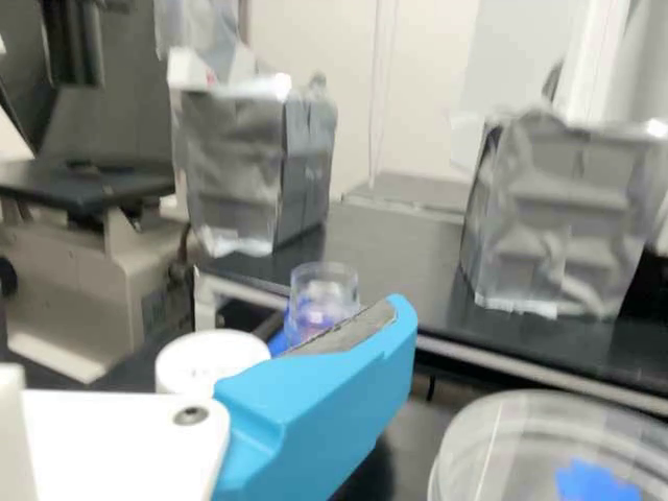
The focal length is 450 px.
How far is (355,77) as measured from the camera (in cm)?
112.4

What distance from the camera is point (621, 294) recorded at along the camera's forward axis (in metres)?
0.283

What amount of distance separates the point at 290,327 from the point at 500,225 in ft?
0.473

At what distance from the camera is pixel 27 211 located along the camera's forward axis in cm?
45.4

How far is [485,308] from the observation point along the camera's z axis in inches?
11.40

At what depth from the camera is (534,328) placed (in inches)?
10.54

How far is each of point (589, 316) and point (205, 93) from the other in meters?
0.306

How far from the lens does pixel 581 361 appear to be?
0.236 metres

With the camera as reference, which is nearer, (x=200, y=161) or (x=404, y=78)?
(x=200, y=161)

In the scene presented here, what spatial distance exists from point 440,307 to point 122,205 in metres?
0.283

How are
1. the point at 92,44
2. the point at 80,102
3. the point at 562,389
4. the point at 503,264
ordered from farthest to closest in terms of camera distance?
the point at 80,102, the point at 92,44, the point at 503,264, the point at 562,389

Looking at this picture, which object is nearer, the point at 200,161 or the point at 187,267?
the point at 200,161

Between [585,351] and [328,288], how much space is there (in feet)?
0.467

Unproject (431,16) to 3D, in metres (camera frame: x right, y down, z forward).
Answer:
(0.207, -0.520, 1.018)

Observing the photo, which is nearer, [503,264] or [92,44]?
[503,264]

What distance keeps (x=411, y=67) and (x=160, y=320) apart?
866mm

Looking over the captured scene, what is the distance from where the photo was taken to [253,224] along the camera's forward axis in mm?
357

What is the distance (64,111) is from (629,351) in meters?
1.140

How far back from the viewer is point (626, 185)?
0.263 meters

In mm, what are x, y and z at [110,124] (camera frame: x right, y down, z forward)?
(-535, -295, 1079)

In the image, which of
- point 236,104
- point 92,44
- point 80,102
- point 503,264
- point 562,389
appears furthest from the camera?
point 80,102

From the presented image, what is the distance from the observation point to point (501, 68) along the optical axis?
49.7 cm

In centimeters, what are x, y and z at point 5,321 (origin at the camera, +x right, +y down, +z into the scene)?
(-34.8, 7.5, 48.2)
